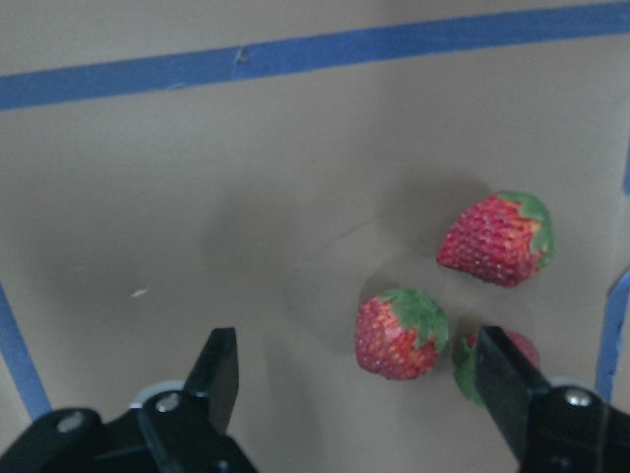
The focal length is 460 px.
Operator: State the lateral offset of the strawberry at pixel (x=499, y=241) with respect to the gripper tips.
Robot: Right 4.4cm
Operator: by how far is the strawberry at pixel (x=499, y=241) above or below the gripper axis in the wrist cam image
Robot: Up 3.9cm
